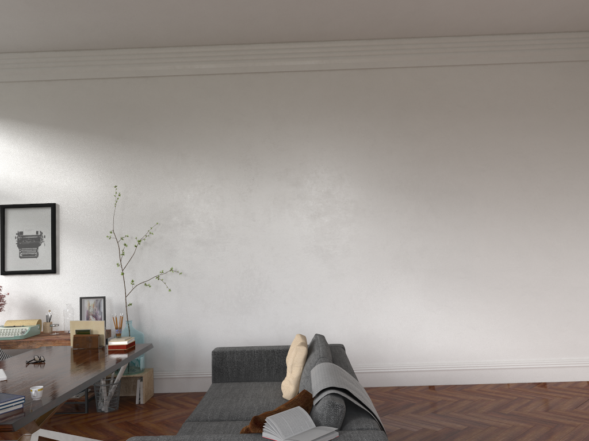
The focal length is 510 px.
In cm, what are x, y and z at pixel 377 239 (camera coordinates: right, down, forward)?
(95, 9, 584)

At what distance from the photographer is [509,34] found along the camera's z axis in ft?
19.4

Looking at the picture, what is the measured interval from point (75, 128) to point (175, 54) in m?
1.45

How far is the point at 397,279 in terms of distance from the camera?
5.81 meters

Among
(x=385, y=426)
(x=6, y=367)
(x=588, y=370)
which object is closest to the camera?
(x=6, y=367)

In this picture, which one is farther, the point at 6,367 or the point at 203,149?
the point at 203,149

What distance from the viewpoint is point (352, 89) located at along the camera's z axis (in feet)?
19.5

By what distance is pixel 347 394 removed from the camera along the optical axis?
8.82 feet

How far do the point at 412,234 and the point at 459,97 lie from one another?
1684 millimetres

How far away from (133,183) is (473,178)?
3923 mm

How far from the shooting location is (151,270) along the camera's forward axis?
5860 mm

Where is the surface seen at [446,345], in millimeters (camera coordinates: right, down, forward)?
(1714, 1296, 5769)

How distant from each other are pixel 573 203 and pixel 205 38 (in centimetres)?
460

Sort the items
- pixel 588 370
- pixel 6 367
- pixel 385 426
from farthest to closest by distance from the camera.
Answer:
pixel 588 370 → pixel 385 426 → pixel 6 367

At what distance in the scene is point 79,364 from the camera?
3706 millimetres

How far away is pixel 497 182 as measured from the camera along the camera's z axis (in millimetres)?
5851

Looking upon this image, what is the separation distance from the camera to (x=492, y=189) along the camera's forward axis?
230 inches

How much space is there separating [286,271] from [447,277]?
1.83 m

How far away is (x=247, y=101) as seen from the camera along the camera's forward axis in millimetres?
5942

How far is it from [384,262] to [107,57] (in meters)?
4.01

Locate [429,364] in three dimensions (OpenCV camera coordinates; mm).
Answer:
(1520, 1505, 5748)

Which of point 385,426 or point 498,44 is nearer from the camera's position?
point 385,426

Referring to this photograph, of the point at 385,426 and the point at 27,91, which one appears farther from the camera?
the point at 27,91
